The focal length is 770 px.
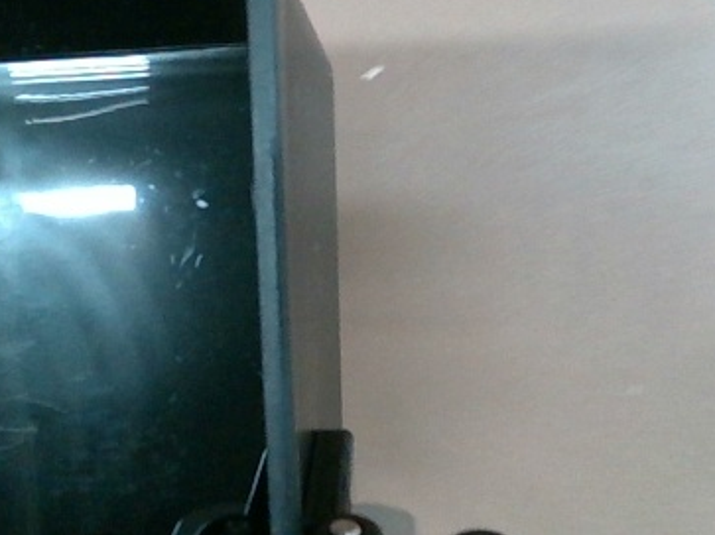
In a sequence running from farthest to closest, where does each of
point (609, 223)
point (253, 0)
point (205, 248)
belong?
point (609, 223) > point (205, 248) > point (253, 0)

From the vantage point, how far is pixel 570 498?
28.6 cm

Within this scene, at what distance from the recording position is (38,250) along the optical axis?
0.23 metres

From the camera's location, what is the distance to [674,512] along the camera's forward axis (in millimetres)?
281

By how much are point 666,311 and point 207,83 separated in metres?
0.18

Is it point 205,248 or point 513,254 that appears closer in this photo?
point 205,248

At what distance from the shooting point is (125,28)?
0.19 meters

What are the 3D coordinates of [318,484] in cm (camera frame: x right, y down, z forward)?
(-0.7, 3.8, 13.9)

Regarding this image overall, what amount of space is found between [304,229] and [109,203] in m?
0.11

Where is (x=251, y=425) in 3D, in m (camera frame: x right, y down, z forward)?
(-0.030, 0.045, 0.223)

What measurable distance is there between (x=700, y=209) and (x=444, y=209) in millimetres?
89

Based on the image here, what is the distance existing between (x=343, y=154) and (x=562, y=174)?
7.9 cm

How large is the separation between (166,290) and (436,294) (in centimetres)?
10.3

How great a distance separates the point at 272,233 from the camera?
0.367 feet

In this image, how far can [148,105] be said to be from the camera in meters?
0.22

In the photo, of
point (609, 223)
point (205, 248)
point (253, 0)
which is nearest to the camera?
point (253, 0)

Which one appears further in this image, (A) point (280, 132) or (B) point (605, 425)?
(B) point (605, 425)

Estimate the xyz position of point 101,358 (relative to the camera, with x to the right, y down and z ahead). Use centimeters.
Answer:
(-7.5, 2.6, 22.6)

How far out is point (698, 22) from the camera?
0.26 meters

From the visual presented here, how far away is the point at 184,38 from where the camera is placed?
20.0 centimetres

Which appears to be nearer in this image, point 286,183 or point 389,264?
point 286,183

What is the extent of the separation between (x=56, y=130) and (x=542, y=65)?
16.4 cm

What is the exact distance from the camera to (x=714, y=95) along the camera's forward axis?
0.26 m
